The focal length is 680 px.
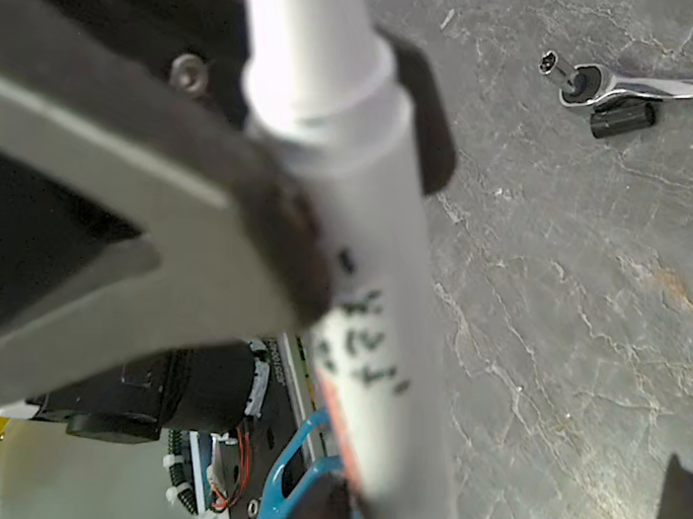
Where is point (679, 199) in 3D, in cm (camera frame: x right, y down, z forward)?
(16.5, -2.6, 31.3)

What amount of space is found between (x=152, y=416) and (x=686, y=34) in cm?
40.2

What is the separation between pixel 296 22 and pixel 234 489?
51.1 centimetres

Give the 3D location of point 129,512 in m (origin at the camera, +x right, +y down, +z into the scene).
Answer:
(-0.164, 0.185, 0.661)

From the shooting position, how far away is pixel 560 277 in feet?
1.189

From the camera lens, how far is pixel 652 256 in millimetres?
319

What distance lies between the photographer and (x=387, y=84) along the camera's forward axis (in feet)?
0.197

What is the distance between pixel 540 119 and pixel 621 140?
0.063 m

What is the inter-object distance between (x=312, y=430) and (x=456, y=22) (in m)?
0.283

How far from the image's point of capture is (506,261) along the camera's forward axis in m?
0.396

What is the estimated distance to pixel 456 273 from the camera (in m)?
0.427

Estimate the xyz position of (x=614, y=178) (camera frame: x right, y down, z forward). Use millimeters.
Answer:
(145, -39, 346)

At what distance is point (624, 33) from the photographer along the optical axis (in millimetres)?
362

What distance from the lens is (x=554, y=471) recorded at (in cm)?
34.1

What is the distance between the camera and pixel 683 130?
31.8cm

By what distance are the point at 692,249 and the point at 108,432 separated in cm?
37.2

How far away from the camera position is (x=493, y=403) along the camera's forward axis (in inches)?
15.00
